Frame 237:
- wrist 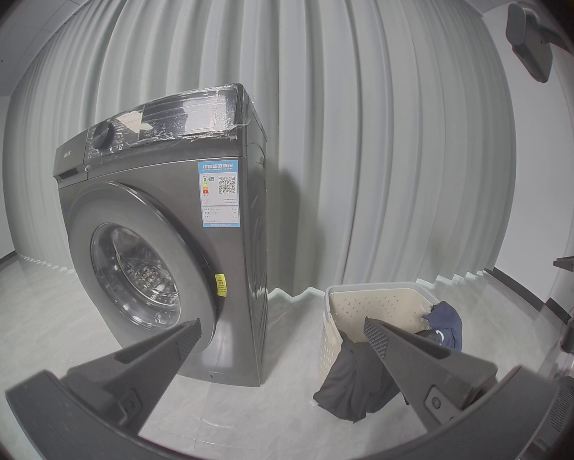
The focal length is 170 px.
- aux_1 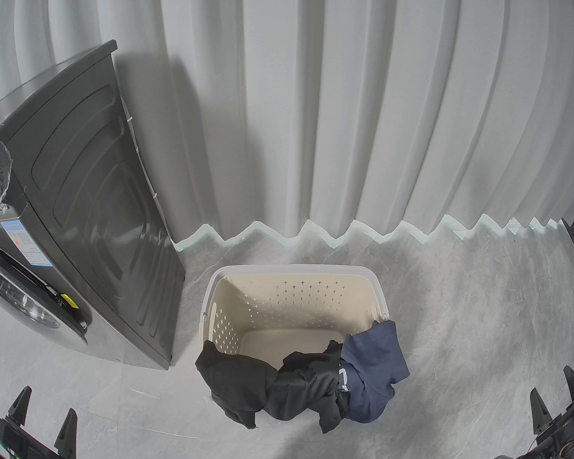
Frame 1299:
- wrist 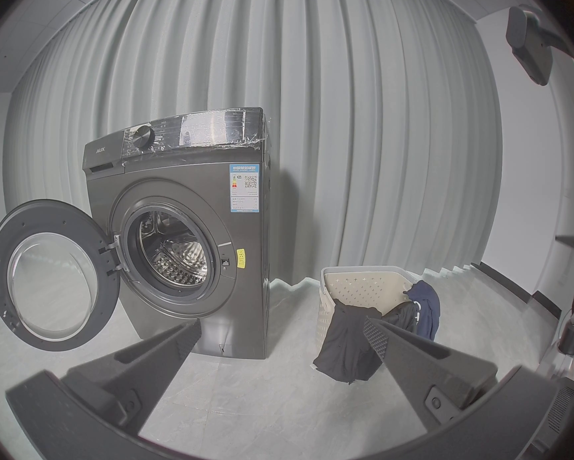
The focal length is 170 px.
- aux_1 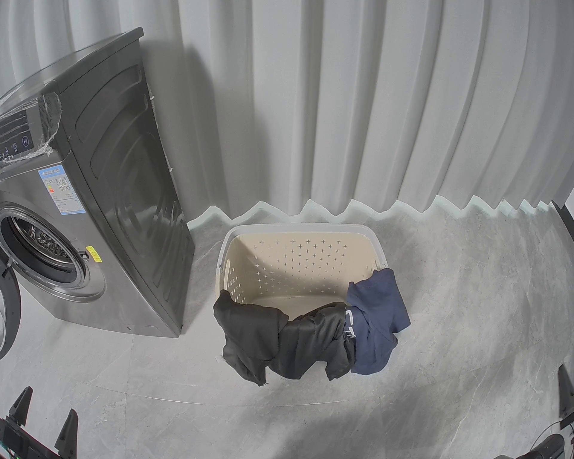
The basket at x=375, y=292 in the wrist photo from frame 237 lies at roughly 55.0cm from the camera.
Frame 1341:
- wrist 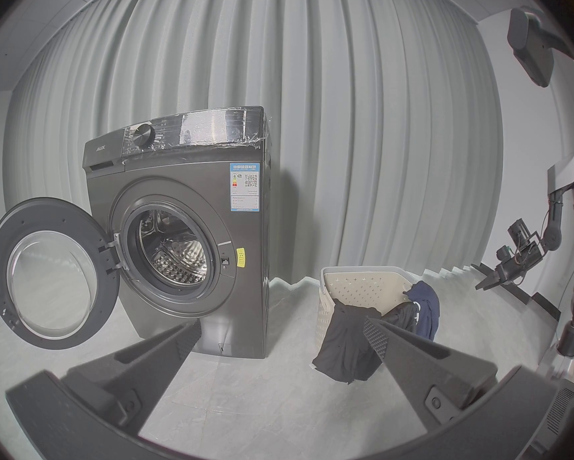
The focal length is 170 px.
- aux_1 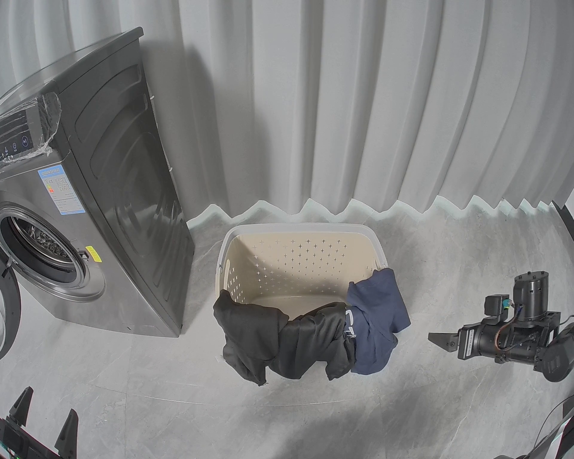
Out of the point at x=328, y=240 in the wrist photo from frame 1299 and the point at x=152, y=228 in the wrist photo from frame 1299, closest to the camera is the point at x=152, y=228 in the wrist photo from frame 1299.
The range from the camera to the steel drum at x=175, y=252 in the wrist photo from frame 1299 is 70.9cm.
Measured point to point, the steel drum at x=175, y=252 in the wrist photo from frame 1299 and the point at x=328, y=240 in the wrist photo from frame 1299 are 83.5cm apart.
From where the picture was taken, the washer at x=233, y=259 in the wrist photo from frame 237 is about 30.2cm away.
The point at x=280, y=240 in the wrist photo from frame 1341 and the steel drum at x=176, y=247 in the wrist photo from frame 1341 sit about 57.8cm from each other.
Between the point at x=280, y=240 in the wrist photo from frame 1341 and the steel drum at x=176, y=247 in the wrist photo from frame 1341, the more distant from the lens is the point at x=280, y=240 in the wrist photo from frame 1341.
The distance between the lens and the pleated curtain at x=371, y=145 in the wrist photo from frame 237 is 77.3cm.
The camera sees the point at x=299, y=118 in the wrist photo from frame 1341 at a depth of 79.3cm.
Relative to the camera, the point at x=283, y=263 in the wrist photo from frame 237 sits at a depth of 93.5cm.
